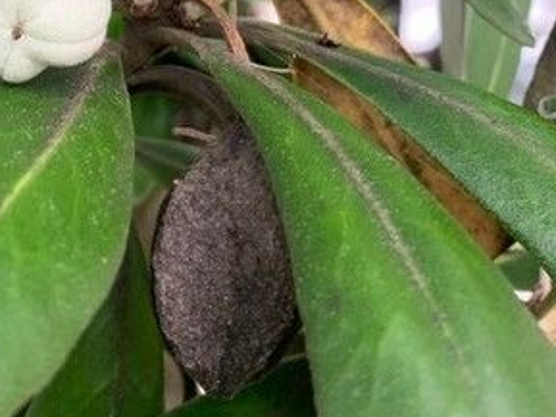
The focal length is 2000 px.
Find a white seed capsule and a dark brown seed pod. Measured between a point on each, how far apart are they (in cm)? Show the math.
White seed capsule: at (33, 6), depth ≈ 21.0 cm
Dark brown seed pod: at (224, 268), depth ≈ 21.0 cm
Offset across the image ≈ 3.4 cm
Depth offset = 21.0 - 21.0 = 0.0 cm
Total distance = √(offset across the image² + depth offset²) = √(3.4² + 0.0²) = 3.4 cm
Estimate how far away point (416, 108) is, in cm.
21.7
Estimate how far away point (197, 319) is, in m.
0.21
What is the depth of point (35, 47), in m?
0.21
